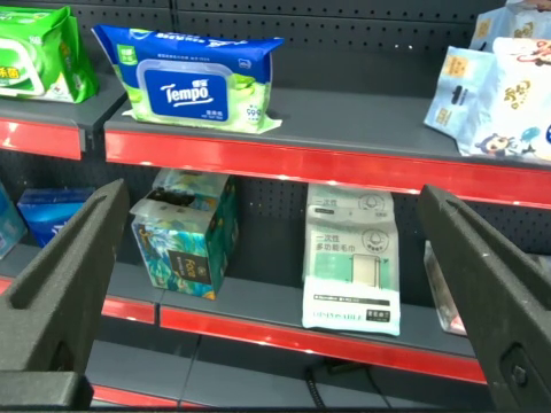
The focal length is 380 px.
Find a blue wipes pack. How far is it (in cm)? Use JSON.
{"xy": [195, 78], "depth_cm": 40.6}
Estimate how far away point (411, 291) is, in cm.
75.7
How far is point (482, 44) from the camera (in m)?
0.49
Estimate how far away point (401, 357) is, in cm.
66.9
